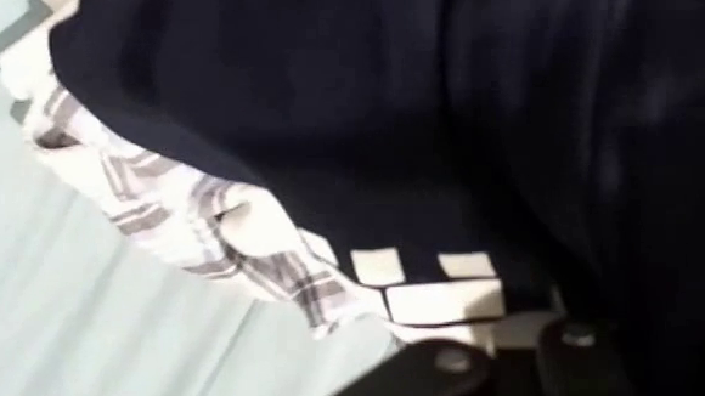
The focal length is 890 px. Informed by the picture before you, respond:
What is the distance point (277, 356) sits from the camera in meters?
0.59

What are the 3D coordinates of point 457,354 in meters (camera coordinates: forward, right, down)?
(0.120, 0.014, 0.021)

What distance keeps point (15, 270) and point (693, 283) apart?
0.47 meters

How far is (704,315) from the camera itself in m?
0.13

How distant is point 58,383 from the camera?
22.54 inches

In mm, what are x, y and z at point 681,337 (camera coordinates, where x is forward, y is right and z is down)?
(134, 51, 22)

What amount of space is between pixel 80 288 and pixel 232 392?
121 millimetres

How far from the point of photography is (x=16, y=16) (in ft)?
1.55

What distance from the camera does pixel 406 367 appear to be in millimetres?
118

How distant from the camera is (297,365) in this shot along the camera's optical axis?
0.60m

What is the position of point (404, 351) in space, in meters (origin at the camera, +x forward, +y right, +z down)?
(0.122, 0.007, 0.021)

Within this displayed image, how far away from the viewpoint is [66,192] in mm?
520

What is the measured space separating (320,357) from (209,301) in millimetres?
84

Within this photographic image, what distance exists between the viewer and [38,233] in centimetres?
52.8

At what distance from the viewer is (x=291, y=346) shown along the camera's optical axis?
590 mm
